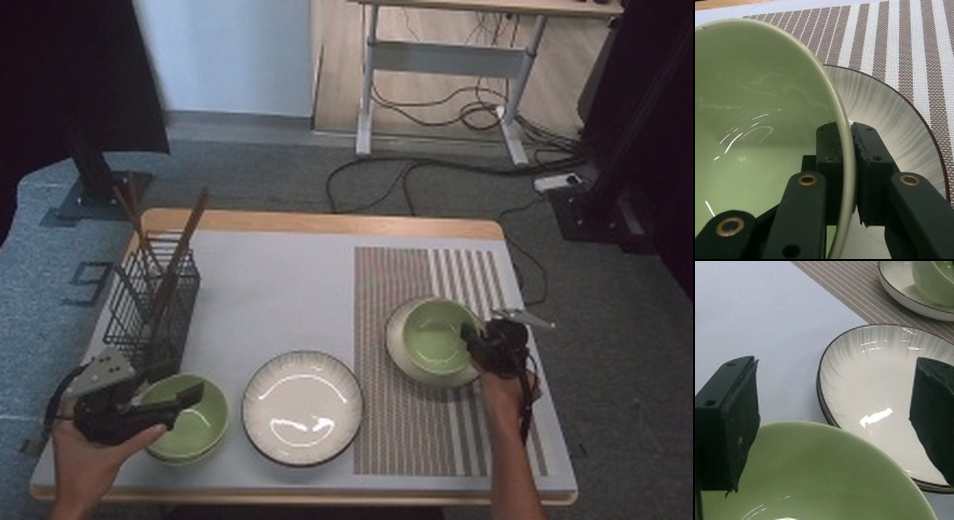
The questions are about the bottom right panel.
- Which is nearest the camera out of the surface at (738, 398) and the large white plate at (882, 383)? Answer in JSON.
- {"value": "surface at (738, 398)"}
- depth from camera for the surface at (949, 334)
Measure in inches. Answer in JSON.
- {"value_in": 15.7}
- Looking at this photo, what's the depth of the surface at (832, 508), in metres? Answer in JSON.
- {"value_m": 0.188}
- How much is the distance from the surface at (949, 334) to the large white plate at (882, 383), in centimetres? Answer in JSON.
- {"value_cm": 16.5}
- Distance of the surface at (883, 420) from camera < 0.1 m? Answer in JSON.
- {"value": false}
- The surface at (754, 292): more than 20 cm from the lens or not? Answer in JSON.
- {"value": true}
